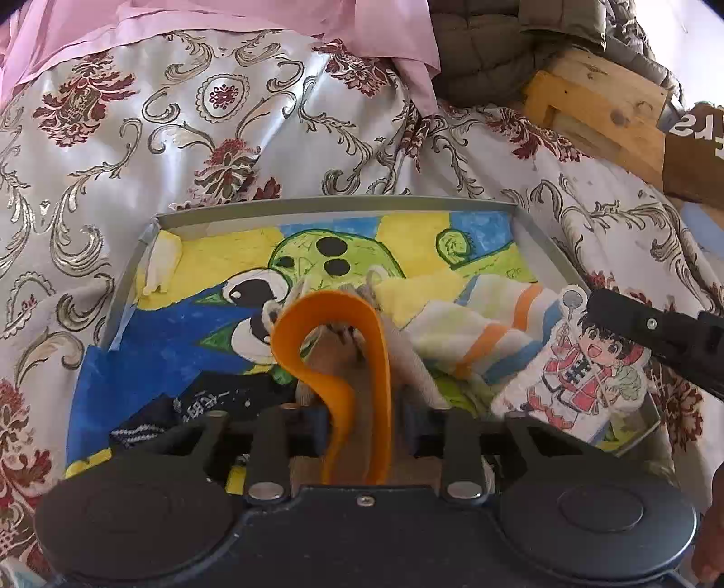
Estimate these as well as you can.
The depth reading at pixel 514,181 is thirty-six centimetres.
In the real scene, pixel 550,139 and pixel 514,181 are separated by eight centimetres, point to point.
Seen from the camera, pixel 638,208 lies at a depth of twenty-seven centimetres.
